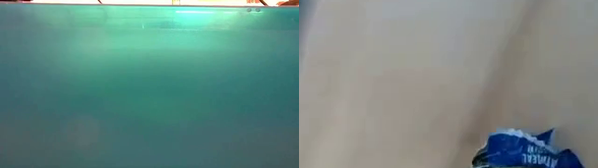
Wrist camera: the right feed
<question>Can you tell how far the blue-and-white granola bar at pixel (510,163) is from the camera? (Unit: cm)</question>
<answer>10.0 centimeters</answer>
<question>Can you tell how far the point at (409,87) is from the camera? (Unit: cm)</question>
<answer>11.5 centimeters</answer>
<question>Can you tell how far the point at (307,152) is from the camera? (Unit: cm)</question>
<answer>12.7 centimeters</answer>
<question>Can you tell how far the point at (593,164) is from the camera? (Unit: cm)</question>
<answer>10.3 centimeters</answer>
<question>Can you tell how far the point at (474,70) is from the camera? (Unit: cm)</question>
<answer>10.8 centimeters</answer>
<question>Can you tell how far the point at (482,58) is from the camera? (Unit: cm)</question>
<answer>10.7 centimeters</answer>
